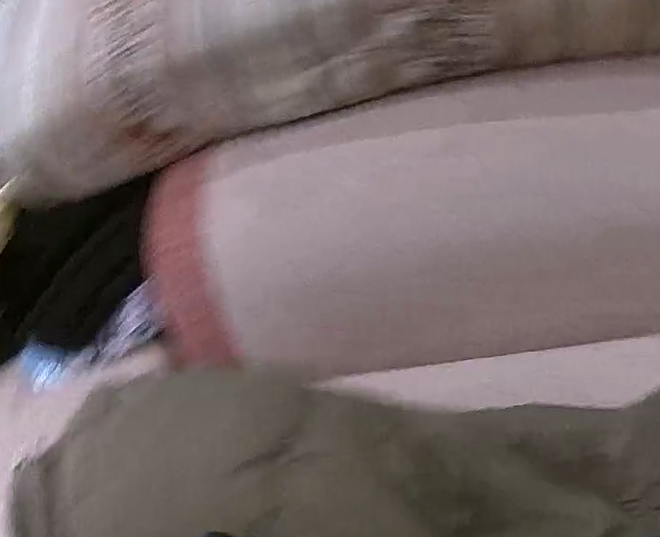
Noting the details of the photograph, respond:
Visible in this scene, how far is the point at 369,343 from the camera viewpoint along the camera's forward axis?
48.5cm

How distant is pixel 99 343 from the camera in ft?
2.035

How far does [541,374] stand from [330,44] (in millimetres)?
325

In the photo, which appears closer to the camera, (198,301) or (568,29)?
(568,29)

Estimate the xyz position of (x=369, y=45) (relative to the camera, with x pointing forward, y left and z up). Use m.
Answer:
(0.447, -0.025, 0.188)

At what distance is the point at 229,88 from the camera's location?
491 mm

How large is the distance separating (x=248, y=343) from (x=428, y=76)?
0.290 meters

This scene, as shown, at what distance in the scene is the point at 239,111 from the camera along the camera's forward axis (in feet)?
1.667

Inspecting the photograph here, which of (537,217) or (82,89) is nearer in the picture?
(537,217)

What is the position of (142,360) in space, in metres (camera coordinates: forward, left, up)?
(0.595, 0.210, -0.093)

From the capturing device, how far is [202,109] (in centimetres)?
51.0

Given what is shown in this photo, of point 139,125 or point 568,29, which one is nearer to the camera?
point 568,29

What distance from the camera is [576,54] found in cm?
43.2

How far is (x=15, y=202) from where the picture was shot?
67.6 centimetres

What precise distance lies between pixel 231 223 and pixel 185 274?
7.3 centimetres

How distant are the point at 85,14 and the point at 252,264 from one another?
33.3 cm

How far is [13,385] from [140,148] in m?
0.337

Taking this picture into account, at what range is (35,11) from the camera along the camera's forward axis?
1.806 feet

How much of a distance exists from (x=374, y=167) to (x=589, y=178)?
173mm

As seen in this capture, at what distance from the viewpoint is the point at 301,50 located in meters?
0.458

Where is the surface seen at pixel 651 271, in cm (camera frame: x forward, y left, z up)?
(39.9, -25.5, 0.6)
